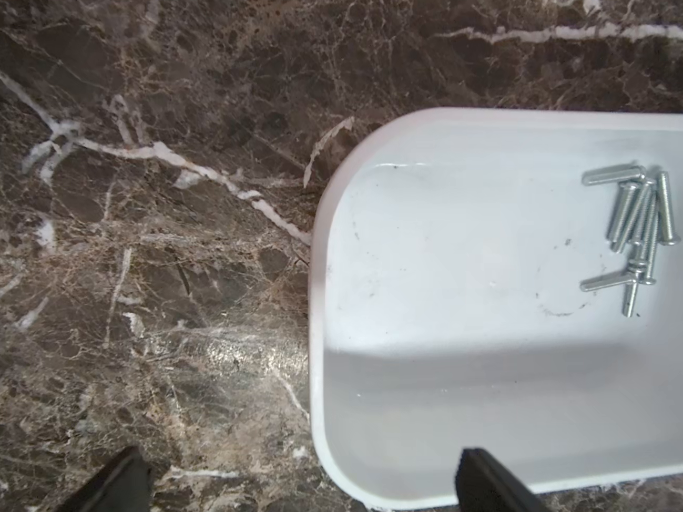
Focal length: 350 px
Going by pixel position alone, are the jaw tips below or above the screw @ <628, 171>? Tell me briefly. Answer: The jaw tips appear below the screw @ <628, 171> in the shot.
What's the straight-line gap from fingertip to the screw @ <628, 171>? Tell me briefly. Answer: approx 24.5 centimeters
